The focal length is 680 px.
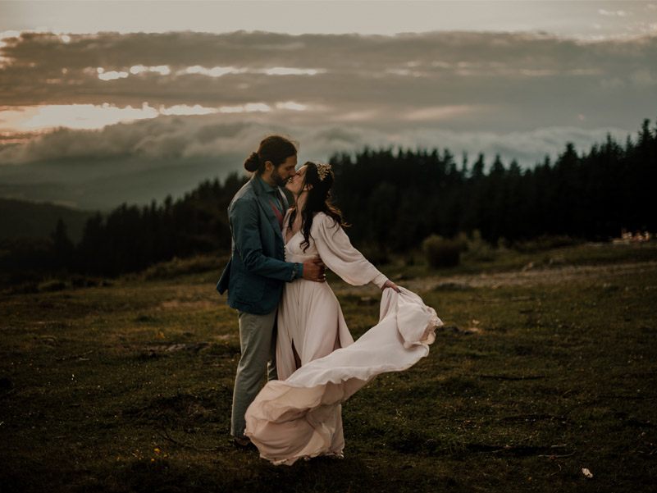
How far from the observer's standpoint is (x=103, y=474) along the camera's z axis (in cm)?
594

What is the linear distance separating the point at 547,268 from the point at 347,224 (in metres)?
17.8

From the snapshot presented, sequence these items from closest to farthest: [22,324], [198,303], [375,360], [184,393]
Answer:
[375,360] < [184,393] < [22,324] < [198,303]

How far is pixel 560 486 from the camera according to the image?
6.27 meters

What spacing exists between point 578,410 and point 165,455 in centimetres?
504

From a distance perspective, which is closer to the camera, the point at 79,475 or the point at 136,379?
the point at 79,475

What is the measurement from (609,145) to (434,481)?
62.5 metres

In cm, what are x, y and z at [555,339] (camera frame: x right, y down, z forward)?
(414, 169, 1232)

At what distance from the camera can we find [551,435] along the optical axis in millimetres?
7585

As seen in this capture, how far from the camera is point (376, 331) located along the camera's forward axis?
6.21 m

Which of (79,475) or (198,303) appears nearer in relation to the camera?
(79,475)

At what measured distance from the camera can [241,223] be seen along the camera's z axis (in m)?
6.33

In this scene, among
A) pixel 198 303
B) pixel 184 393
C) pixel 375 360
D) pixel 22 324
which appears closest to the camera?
pixel 375 360

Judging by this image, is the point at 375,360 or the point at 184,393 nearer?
the point at 375,360

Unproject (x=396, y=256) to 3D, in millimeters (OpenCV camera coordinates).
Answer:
(3112, 450, 30966)

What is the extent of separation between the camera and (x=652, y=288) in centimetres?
1627

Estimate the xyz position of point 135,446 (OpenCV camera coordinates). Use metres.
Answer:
(-1.97, 2.05, 6.96)

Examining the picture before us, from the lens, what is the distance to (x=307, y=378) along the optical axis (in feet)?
18.7

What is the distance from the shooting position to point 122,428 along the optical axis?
7.67m

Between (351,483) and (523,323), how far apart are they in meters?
8.73

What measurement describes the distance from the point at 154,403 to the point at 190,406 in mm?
473

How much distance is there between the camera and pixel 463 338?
12.5 metres

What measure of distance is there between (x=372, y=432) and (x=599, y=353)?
528 centimetres
